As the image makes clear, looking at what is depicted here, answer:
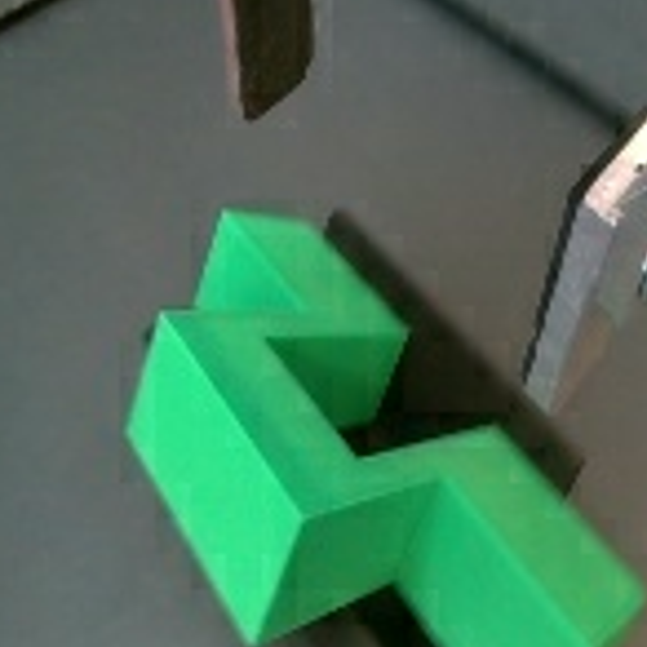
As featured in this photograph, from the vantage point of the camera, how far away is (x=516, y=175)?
329mm

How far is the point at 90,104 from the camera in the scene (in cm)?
39.1

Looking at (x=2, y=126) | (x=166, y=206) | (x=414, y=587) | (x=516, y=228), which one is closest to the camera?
(x=414, y=587)

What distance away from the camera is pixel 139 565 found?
251mm

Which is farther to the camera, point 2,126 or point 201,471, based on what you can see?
point 2,126

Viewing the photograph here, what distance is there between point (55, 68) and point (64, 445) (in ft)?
0.672

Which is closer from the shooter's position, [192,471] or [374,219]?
[192,471]

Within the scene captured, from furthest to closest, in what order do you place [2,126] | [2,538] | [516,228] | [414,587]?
[2,126] → [516,228] → [2,538] → [414,587]

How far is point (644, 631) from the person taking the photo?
0.718 feet

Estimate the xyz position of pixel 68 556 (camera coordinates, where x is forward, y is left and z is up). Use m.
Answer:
(0.256, 0.093, -0.064)

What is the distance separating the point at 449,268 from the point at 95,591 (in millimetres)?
173

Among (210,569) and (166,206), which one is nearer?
(210,569)

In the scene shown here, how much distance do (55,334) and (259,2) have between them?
0.192 meters

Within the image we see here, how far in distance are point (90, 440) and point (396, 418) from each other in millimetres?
122

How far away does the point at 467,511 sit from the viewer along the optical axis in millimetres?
183

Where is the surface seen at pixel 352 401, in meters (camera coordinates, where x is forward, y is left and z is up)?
(0.244, -0.010, -0.021)

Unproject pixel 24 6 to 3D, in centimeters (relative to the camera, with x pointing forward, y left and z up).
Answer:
(44.1, 18.5, 14.8)

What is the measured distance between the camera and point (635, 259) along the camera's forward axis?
108mm

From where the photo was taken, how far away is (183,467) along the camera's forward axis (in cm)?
17.6

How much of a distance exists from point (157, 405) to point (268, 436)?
0.120ft

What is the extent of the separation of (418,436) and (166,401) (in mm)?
102

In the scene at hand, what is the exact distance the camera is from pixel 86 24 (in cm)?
43.2

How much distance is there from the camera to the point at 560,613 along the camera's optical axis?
0.548 ft
